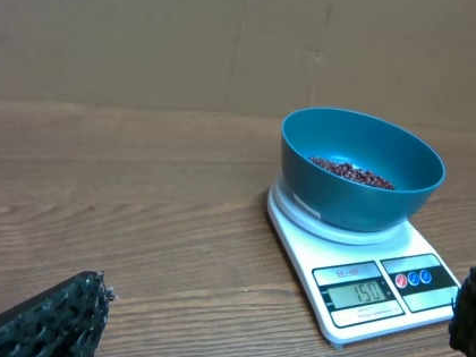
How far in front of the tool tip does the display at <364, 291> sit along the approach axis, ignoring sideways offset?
6.5 inches in the pointing direction.
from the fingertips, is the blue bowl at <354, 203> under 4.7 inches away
no
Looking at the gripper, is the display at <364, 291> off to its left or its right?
Hmm, right.
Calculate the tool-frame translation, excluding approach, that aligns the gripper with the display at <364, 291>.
The in-plane displacement from the gripper axis to the display at <364, 291> amounts to 2.6 inches to the right and 6.6 inches down.
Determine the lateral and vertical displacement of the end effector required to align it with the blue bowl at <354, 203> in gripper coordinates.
Go 2.3 inches to the right and 3.8 inches down.
